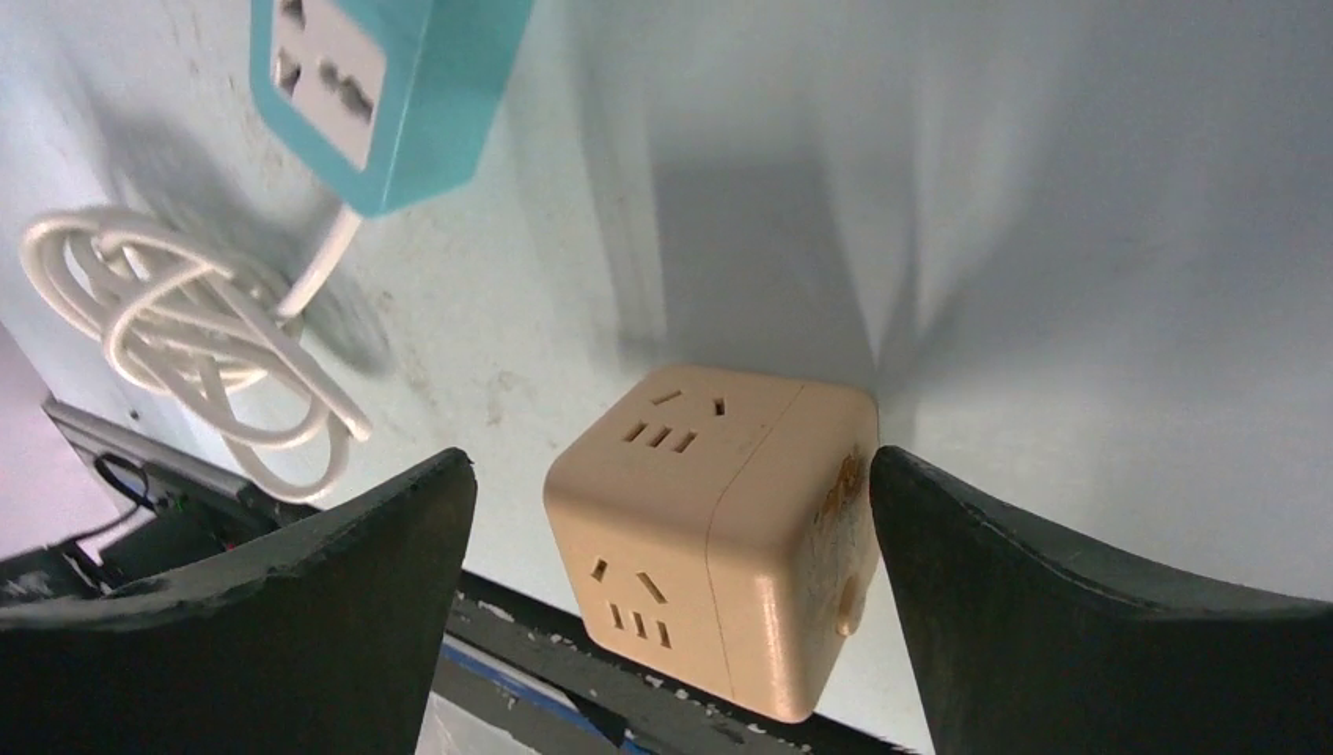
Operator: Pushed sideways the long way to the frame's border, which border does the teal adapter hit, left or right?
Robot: Right
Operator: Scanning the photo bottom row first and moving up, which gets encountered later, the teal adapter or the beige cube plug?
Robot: The teal adapter
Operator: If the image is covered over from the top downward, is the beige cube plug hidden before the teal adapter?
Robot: No
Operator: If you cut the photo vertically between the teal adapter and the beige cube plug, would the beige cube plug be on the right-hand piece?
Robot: Yes
